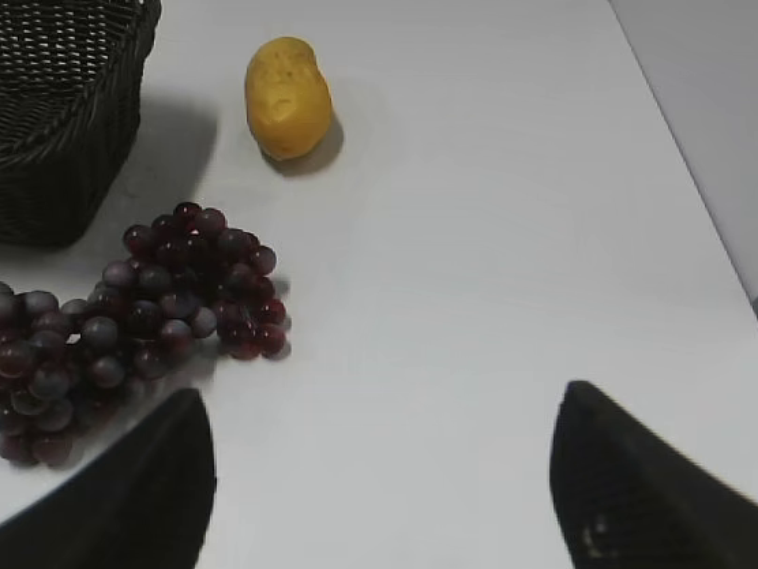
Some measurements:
What left-right and up-down translation of the end effector aligns it with the mango, leaving depth alone? Left 0.059 meters and up 0.014 meters.
Determine whether the grapes is within 0.5 meters of the end-effector fingertips. Yes or no? Yes.
Would moving the gripper 0.7 meters in its pointing direction leave it still before the mango? Yes or no? No.
